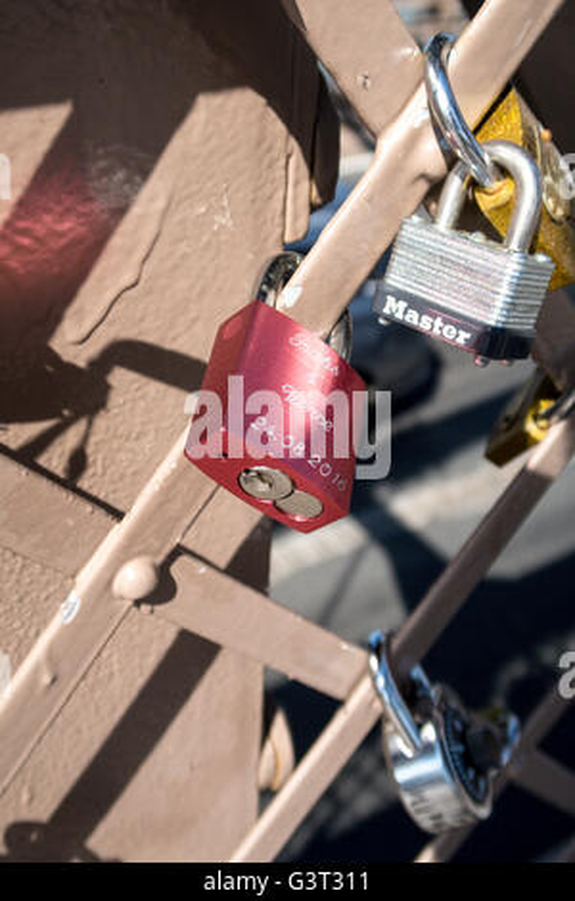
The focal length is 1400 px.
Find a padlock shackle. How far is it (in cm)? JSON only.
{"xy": [522, 194], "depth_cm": 33.2}
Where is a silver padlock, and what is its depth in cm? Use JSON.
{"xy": [472, 269], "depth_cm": 33.2}
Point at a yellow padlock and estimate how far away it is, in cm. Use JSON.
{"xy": [524, 420], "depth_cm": 47.0}
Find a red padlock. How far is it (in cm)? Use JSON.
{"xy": [278, 418], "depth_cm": 33.5}
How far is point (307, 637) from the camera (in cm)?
43.9
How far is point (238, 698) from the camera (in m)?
0.51
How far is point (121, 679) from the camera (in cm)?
46.5
